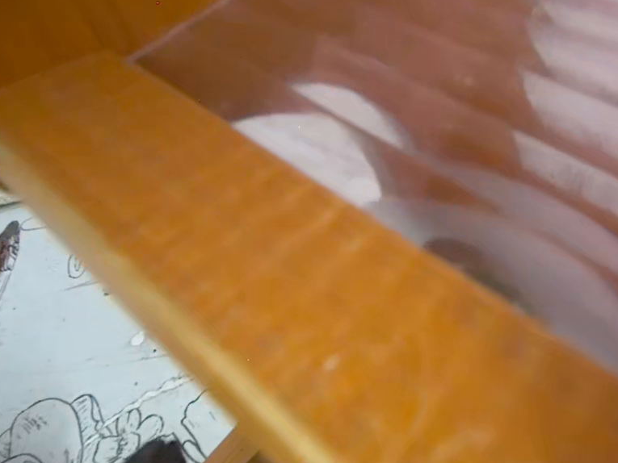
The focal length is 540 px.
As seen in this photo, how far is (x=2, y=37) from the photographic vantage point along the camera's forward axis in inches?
3.17

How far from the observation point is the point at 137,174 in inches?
2.77

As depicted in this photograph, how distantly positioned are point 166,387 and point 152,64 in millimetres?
167

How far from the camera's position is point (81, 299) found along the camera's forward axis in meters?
0.274

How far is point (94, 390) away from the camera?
0.246 meters

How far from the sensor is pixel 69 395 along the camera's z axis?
248 mm

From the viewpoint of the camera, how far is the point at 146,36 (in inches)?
3.61

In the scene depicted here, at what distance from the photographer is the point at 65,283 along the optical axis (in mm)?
282

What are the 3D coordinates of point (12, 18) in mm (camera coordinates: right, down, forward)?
(-37, -27, 80)

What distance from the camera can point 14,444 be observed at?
0.795 ft

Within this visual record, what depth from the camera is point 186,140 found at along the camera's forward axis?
7.3cm

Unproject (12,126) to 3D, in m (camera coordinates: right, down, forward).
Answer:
(-0.036, -0.013, 0.079)

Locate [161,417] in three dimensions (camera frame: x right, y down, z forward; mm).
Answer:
(-50, 63, 230)

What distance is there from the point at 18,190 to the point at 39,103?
12mm

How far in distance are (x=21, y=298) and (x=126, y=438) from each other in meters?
0.090
